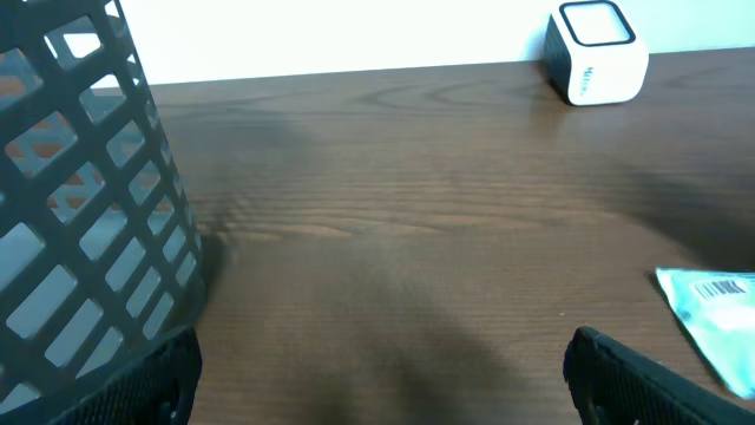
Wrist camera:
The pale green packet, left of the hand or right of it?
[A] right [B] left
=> [A]
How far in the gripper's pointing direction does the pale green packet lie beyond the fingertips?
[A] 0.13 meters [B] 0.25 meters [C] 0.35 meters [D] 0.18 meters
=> [A]
